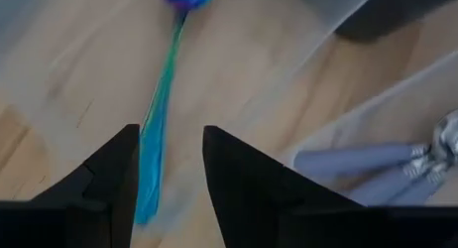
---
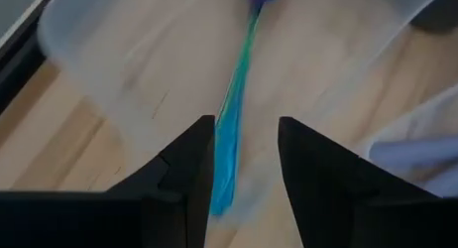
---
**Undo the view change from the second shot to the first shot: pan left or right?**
left

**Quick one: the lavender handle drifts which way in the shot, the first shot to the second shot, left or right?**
right

